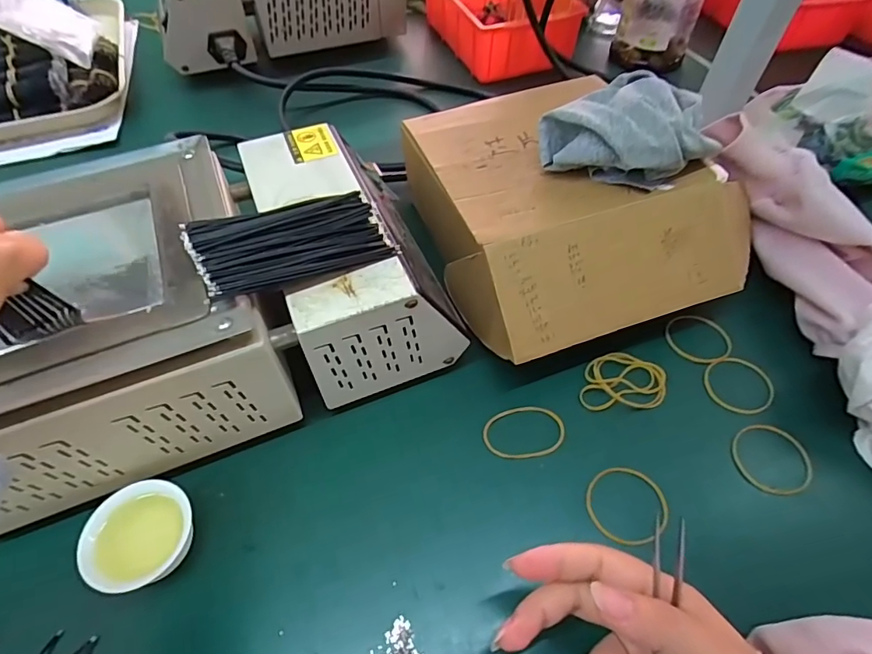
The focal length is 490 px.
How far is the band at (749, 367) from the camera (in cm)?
33.3
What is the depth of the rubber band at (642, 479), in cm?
28.5
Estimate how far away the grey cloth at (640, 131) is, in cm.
33.4
